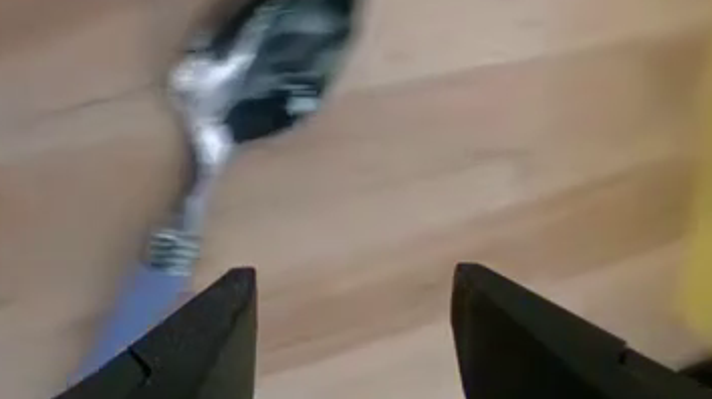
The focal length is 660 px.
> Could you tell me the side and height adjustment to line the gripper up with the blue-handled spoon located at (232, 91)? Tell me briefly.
Needs 25 mm left and 24 mm up to point at the blue-handled spoon located at (232, 91).
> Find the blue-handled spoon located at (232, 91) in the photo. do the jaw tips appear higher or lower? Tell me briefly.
In the photo, the jaw tips appear lower than the blue-handled spoon located at (232, 91).
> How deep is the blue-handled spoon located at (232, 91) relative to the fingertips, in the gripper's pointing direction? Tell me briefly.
Roughly 44 mm.
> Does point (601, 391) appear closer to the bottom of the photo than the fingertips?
Yes.
